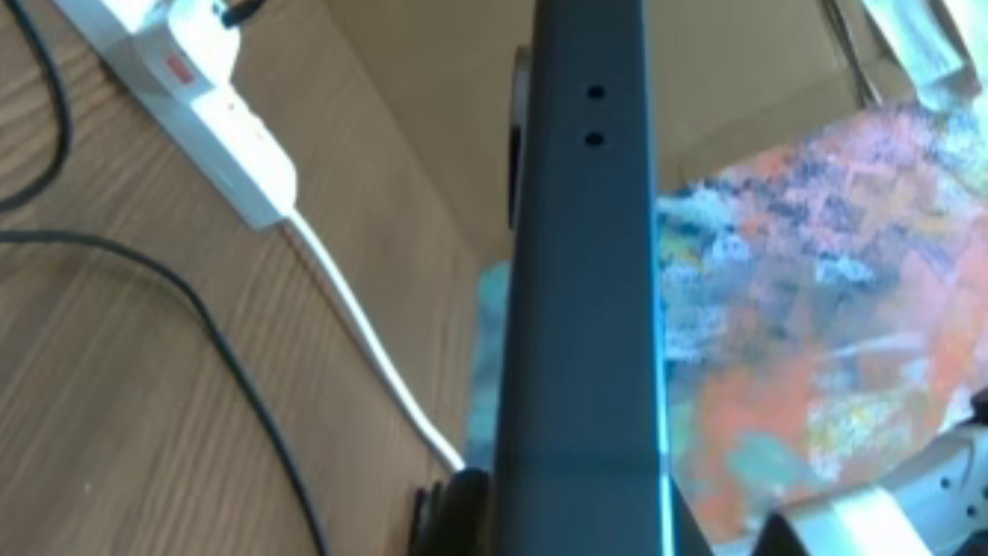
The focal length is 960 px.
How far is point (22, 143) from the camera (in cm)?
43.5
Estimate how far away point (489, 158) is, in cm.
101.1
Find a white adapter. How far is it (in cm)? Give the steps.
Position in the image: (161, 39)
Edge pixels: (142, 104), (228, 27)
Apparent span = √((228 - 142)² + (104 - 27)²) = 115 px
Physical span ≈ 6.5 cm
Depth = focal length × physical span / apparent span = 960 × 6.5 / 115 = 54.3 cm
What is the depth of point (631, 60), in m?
0.098
